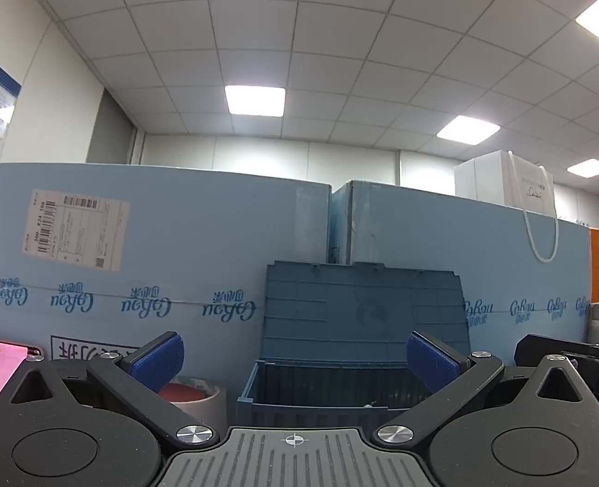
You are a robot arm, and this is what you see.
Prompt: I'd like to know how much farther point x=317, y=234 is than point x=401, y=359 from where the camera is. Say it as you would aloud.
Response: Seven centimetres

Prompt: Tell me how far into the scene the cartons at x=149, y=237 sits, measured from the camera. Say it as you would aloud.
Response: Thirty-two centimetres

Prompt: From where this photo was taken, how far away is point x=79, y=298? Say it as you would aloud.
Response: Thirty centimetres

